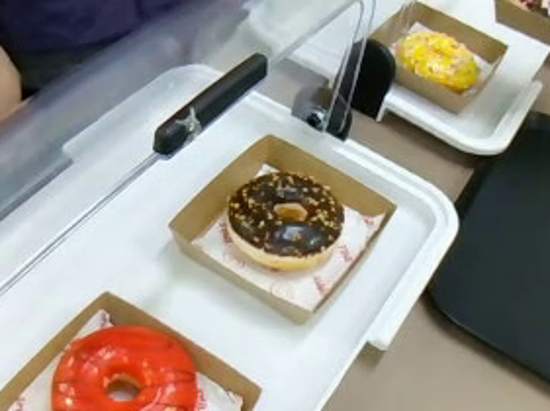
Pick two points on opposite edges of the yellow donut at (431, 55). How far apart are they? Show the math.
Actual span: about 9.3 cm
Edge pixels: (401, 39), (476, 77)
Apparent span = sqrt((476 - 401)^2 + (77 - 39)^2) = 84 px
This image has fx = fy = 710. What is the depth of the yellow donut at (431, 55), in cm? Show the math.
Depth = focal length * actual span / apparent span = 710 * 9.3 / 84 = 78.6 cm
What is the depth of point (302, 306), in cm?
51.1
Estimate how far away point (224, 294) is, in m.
0.527
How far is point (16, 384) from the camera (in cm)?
43.5
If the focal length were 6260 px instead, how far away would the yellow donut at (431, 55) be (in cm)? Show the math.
Depth = focal length * actual span / apparent span = 6260 * 9.3 / 84 = 693.1 cm
